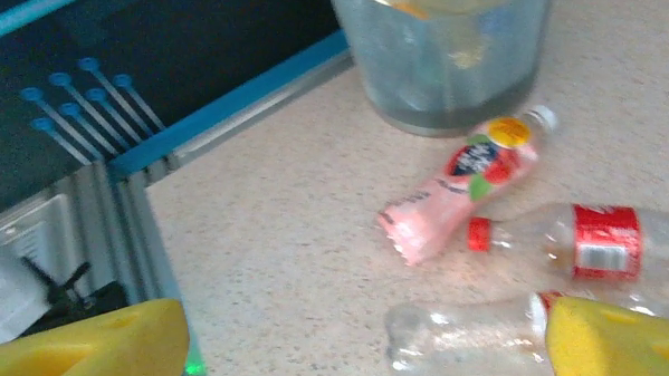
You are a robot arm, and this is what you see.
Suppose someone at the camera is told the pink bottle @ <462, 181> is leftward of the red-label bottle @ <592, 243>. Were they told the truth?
yes

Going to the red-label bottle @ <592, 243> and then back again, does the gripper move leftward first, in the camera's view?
no

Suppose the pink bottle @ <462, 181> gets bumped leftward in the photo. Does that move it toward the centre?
yes

